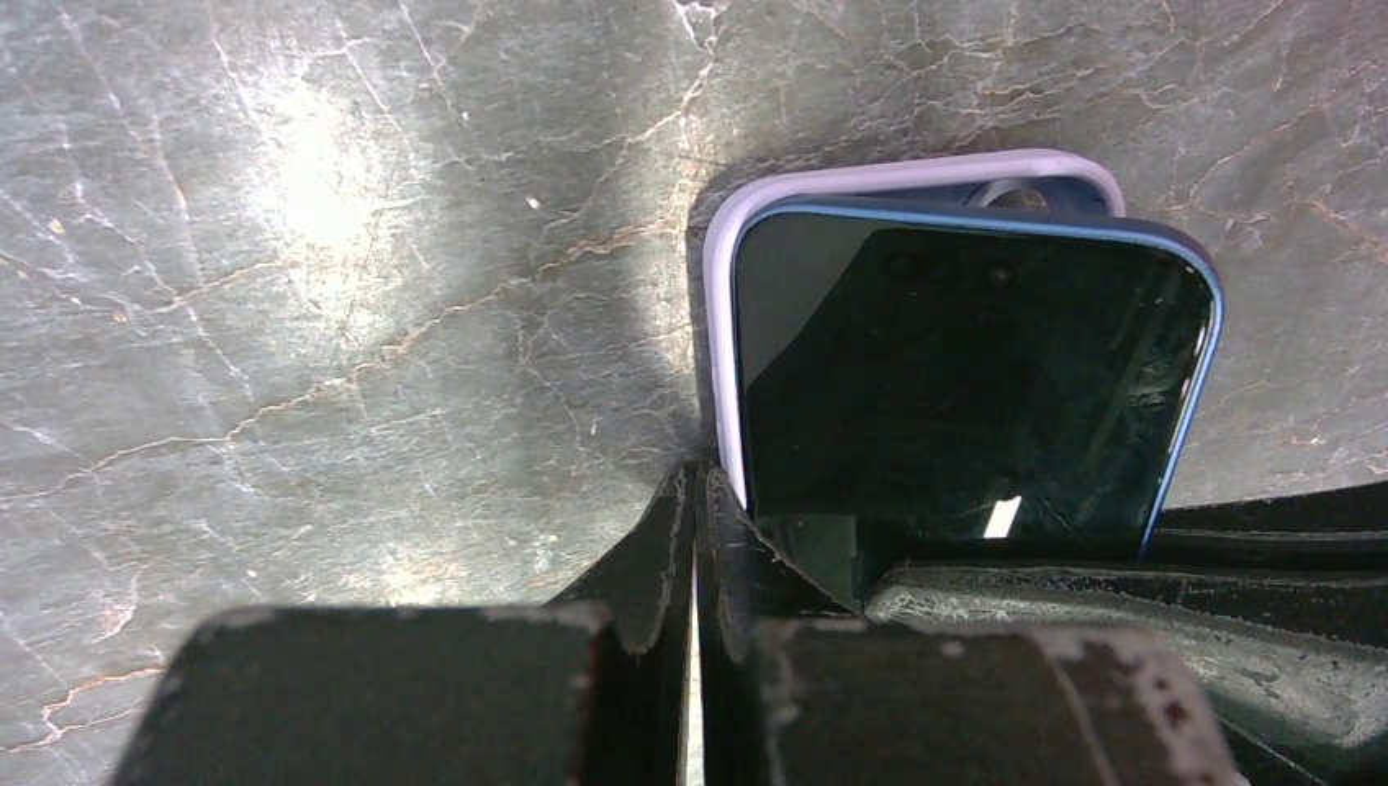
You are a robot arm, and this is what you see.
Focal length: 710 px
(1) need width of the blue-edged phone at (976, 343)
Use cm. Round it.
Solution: 7
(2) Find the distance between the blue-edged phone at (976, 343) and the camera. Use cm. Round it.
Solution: 11
